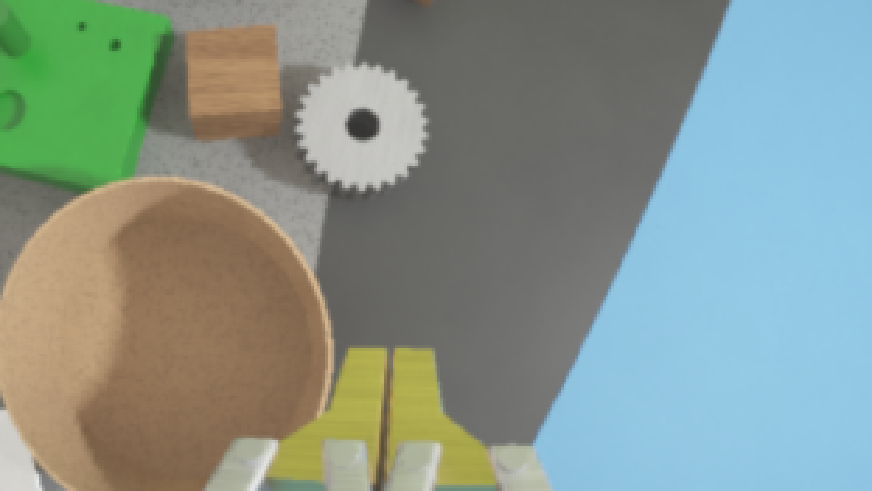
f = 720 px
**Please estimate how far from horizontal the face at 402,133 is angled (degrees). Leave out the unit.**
0

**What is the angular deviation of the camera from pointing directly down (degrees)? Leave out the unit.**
15

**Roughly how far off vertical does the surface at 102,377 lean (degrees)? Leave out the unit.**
90

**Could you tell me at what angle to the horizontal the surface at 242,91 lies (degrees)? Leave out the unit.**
0

